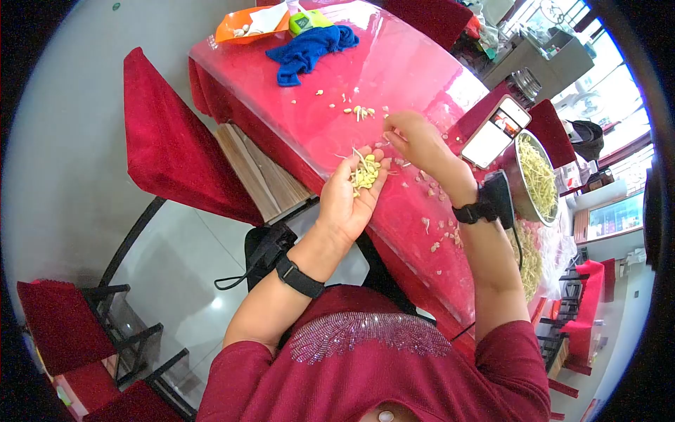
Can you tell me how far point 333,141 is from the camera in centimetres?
33.4

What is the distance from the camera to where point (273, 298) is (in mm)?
243

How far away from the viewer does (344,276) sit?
39.94 inches

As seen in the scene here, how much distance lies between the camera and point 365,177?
29.0 cm

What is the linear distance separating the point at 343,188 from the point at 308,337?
0.603 feet

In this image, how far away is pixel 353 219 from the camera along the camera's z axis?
0.262 meters

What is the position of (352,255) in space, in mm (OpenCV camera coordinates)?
(106, 184, 1018)

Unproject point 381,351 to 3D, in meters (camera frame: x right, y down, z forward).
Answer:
(0.056, 0.147, 0.198)

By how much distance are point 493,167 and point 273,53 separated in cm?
53.7

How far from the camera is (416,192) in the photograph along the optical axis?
0.335 meters

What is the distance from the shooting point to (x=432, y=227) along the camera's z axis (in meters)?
0.326

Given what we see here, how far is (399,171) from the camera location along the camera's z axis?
0.339 meters

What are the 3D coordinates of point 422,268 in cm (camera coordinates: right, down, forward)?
(14.5, 8.3, 31.4)

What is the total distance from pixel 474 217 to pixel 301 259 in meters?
0.230

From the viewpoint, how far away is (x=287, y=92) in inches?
13.50
